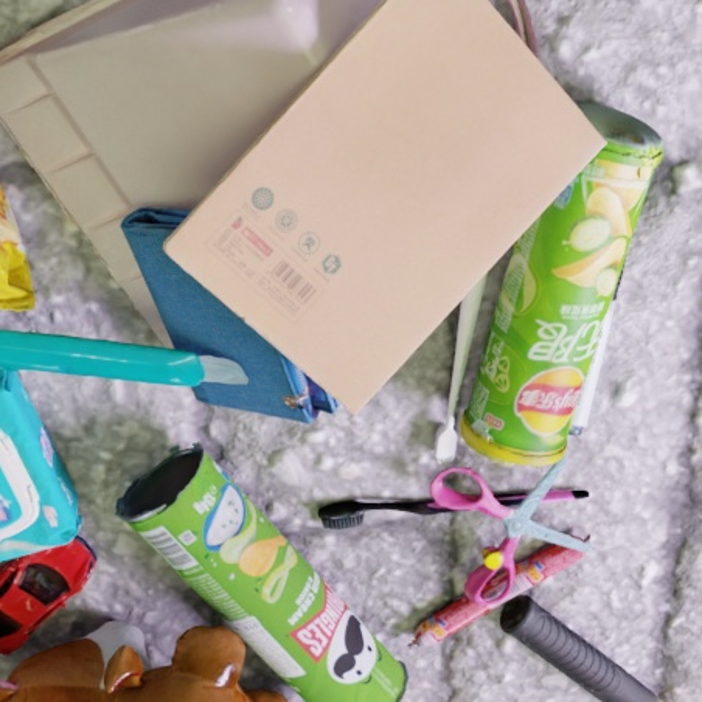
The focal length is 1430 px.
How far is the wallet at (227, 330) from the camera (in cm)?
82.4
